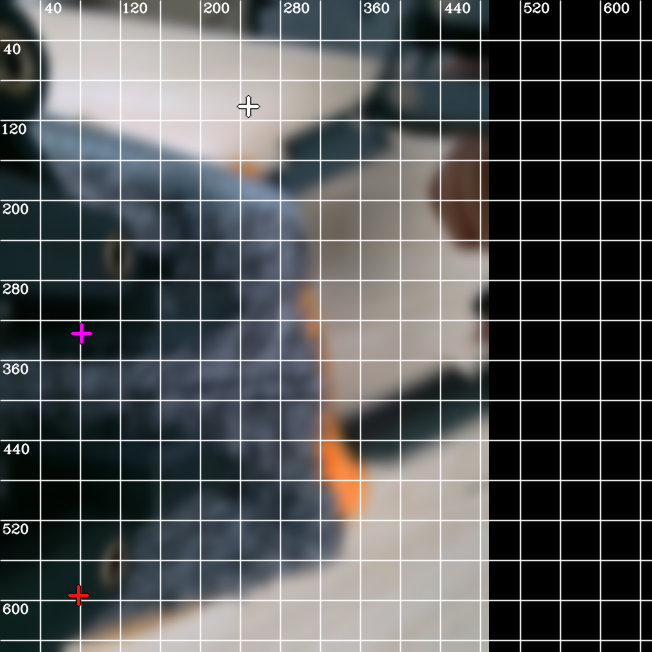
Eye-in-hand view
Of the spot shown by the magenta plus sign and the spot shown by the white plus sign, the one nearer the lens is the spot shown by the magenta plus sign.
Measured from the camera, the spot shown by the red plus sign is 2.4 inches away.
